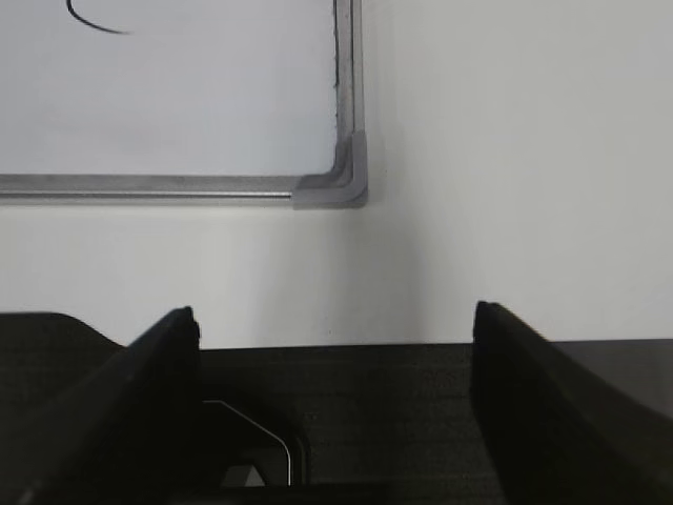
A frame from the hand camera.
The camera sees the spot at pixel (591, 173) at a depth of thirty-three centimetres.
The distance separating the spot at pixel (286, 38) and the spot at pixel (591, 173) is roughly twenty-two centimetres.
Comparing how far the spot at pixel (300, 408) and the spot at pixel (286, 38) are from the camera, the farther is the spot at pixel (300, 408).
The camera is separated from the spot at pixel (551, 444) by eight centimetres.
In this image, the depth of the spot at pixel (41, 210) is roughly thirty-two centimetres.
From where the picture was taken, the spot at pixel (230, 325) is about thirty centimetres away.
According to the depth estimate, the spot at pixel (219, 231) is thirty-two centimetres from the camera.
